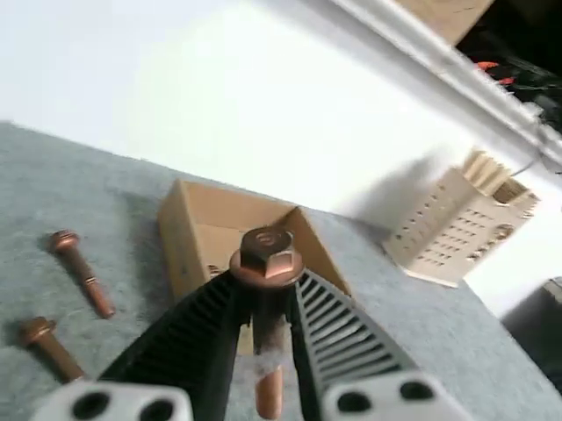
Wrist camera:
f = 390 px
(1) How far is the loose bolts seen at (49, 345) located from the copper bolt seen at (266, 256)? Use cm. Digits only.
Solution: 19.4
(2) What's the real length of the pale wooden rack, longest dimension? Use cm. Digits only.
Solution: 20.7
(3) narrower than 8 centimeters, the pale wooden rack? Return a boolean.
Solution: false
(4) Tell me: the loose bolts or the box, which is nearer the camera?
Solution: loose bolts
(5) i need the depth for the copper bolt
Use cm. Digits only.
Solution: 10.9
